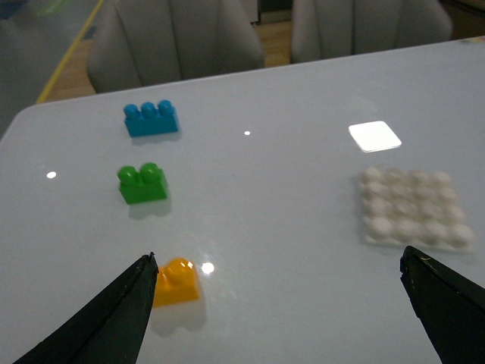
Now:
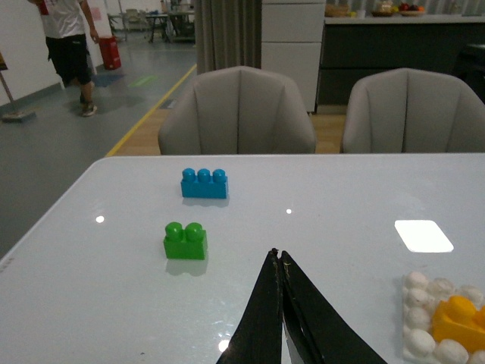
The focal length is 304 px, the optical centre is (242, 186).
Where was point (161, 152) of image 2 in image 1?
[96, 91]
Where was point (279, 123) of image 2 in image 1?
[221, 38]
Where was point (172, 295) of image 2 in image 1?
[141, 239]
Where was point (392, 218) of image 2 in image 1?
[346, 123]
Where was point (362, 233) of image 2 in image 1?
[320, 144]
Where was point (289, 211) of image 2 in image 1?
[247, 133]
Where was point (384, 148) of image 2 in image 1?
[333, 52]
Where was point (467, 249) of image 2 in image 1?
[415, 143]
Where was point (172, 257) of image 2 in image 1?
[132, 202]
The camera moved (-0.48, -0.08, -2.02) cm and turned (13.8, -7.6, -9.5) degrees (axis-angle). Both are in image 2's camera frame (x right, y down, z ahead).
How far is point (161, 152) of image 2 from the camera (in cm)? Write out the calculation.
Match in image 1: (96, 91)
Lens distortion: small
Without the rotation = (96, 91) rotated by (-13.8, 7.6, 9.5) degrees = (159, 152)
Disparity in x = 159 - 161 = -2 px, too small to triangulate
Depth ~ 94.2 cm
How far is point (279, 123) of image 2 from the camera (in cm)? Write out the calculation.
Match in image 1: (221, 38)
Lens distortion: small
Without the rotation = (221, 38) rotated by (-13.8, 7.6, 9.5) degrees = (279, 122)
Disparity in y = 122 - 123 = -1 px, too small to triangulate
Depth ~ 94.8 cm
